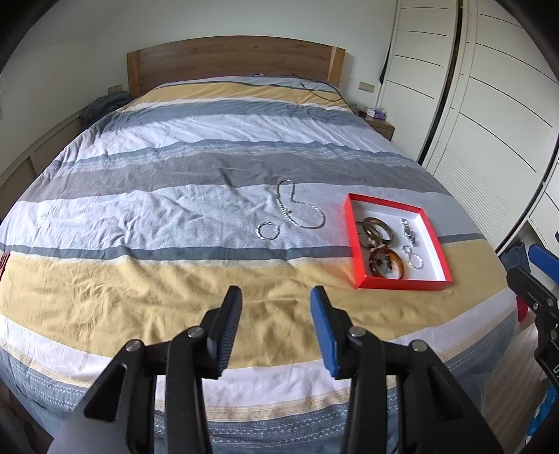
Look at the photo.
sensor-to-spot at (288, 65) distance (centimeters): 135
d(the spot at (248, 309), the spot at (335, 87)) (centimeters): 173
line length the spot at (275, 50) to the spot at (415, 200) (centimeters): 161
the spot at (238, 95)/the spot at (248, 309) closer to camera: spot at (248, 309)
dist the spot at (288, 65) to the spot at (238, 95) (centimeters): 65
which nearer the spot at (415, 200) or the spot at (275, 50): spot at (415, 200)
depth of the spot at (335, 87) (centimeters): 135
